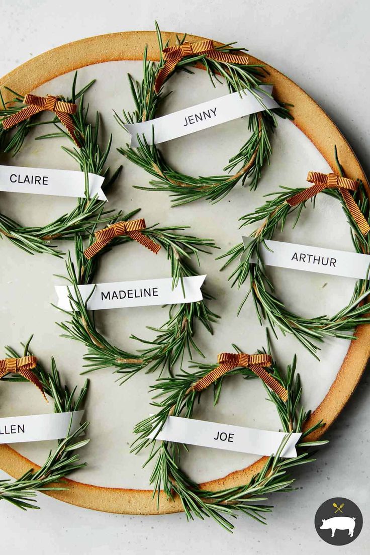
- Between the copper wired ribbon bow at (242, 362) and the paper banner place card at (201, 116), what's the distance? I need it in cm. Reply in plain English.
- The distance is about 15.7 cm.
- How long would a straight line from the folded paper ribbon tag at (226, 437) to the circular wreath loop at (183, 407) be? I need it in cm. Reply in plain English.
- The distance is about 3.3 cm.
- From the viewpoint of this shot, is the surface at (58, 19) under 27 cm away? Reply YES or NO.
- NO
